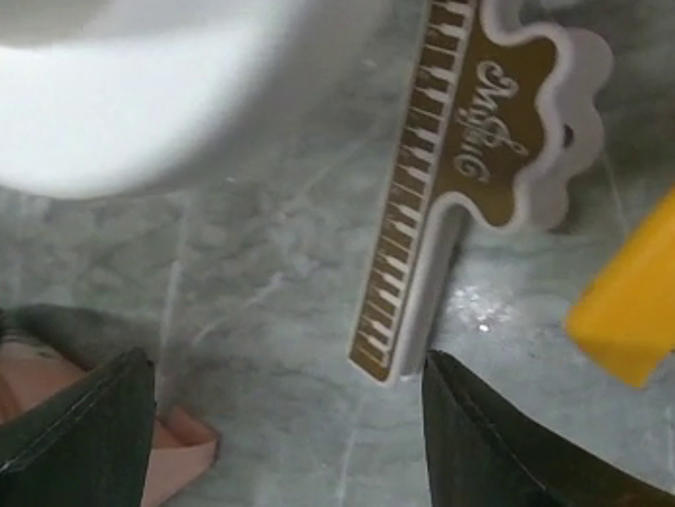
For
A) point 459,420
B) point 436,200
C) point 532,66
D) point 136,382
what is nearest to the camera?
point 459,420

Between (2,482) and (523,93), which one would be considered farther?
(523,93)

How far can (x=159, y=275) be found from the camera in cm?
25.2

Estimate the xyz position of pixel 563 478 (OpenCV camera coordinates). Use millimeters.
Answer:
(25, 25, 84)

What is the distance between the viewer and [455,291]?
196 mm

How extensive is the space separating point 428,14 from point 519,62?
31mm

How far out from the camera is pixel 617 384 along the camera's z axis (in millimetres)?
179

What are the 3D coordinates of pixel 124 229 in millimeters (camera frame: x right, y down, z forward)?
(-72, -8, 256)

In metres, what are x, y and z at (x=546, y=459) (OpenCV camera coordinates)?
(0.025, 0.025, 0.090)

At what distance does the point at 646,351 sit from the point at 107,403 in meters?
0.104

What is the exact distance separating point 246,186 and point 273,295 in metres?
0.033

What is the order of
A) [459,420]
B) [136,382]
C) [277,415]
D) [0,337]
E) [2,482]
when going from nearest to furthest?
[2,482]
[459,420]
[136,382]
[277,415]
[0,337]

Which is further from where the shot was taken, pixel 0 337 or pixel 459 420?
pixel 0 337

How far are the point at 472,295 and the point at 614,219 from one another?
0.040 metres

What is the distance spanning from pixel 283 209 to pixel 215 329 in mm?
50

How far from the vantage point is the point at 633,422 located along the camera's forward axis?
179 millimetres

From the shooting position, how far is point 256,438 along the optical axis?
24.3 cm

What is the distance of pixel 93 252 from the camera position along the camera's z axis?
267mm

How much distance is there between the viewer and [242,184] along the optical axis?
226 mm

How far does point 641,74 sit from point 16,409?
0.678 feet

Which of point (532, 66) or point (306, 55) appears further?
point (532, 66)

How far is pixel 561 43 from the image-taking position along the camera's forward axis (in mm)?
152

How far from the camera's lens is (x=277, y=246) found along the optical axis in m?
0.224
